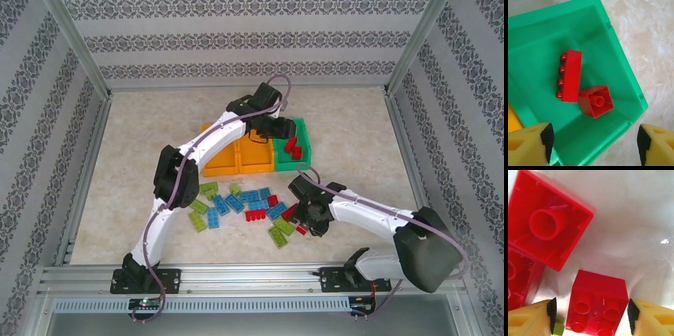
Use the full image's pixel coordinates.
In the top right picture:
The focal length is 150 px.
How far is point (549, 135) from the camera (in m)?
0.088
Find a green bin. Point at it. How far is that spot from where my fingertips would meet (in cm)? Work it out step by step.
Where the fingertips would meet: at (595, 130), depth ≈ 9.4 cm
Green bin: at (532, 55), depth ≈ 19.2 cm
Ahead = object depth − fingertip depth = 19.2 − 9.4 = 9.8 cm
Right of the fingertips ≈ -8.1 cm
Down from the fingertips ≈ -6.0 cm
Straight-line distance = √(ahead² + right² + down²) = √(9.8² + (-8.1)² + (-6.0)²) = 14.1 cm
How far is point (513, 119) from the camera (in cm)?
11.3
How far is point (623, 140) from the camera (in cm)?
25.6
